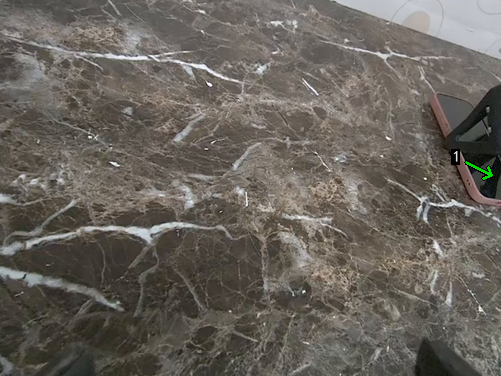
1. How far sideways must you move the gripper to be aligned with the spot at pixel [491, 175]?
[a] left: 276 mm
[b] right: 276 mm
b
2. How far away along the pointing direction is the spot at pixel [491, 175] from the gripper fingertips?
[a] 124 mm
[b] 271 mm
b
